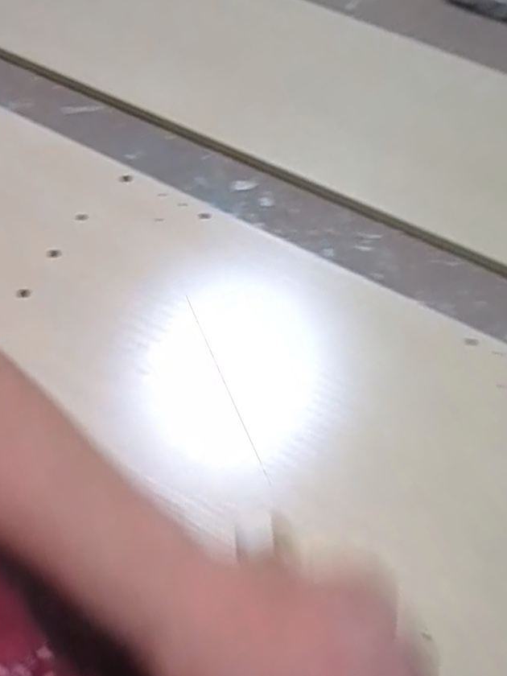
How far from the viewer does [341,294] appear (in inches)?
15.64

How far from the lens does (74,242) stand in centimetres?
39.6

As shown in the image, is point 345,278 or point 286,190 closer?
point 345,278

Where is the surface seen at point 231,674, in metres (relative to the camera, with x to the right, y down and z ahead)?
(-0.009, 0.135, 0.279)

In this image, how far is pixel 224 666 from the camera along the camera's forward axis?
0.919ft

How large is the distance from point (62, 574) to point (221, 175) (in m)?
0.333

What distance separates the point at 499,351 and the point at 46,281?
29.0 centimetres

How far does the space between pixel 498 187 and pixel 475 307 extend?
101 mm

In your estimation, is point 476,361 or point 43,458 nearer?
point 43,458

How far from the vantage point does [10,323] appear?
14.62 inches

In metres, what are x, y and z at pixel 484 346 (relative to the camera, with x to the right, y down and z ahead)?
(0.145, 0.002, 0.388)

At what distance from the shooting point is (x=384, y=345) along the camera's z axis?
393 mm

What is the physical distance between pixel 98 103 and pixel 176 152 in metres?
0.091

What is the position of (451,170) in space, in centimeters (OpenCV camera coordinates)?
(16.7, -14.3, 49.4)

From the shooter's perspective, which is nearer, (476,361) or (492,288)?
(476,361)

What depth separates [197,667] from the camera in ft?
0.919

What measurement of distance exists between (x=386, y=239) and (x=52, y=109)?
32.4cm

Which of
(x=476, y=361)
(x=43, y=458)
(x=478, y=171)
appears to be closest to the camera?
(x=43, y=458)

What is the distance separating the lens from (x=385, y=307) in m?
0.393

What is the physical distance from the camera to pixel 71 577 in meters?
0.281

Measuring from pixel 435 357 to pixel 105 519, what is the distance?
217 mm

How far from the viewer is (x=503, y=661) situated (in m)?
0.339

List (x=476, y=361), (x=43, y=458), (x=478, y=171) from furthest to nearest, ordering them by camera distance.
(x=478, y=171)
(x=476, y=361)
(x=43, y=458)
